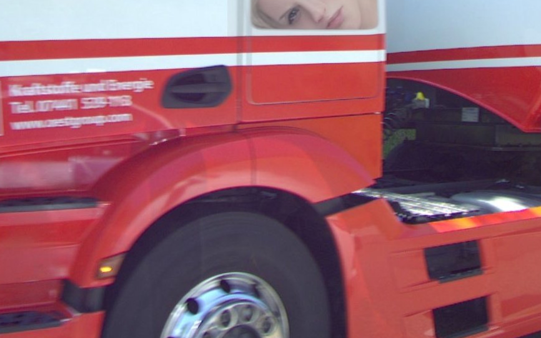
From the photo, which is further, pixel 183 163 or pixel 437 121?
pixel 437 121

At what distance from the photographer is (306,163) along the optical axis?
257 centimetres

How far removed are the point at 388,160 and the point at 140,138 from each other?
3.72 feet

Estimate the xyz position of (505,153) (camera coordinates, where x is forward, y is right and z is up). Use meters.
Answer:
(5.70, 2.06, 0.15)

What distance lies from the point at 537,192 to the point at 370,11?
6.73 ft

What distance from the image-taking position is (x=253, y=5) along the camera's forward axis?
248 cm

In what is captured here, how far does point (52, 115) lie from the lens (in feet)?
7.04

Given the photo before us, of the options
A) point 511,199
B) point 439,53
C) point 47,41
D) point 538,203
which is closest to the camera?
point 47,41

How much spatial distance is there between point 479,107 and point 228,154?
2.96 m

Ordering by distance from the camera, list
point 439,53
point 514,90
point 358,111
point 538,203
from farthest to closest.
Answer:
point 514,90 → point 538,203 → point 439,53 → point 358,111

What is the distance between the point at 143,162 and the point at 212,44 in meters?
0.54

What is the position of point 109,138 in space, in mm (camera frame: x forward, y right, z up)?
(2247, -603, 107)

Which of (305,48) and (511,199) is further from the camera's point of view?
(511,199)

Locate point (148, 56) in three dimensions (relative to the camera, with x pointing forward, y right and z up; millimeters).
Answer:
(2280, -465, 409)

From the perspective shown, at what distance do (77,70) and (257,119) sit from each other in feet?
2.53

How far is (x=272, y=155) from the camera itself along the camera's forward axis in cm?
266

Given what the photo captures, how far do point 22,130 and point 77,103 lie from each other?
1.44ft

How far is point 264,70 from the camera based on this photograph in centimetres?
254

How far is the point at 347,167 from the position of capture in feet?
8.73

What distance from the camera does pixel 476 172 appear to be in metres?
4.73

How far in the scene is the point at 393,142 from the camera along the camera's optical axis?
2841 millimetres

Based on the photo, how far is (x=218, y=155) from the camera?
2.69 meters

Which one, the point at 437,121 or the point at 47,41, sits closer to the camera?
the point at 47,41
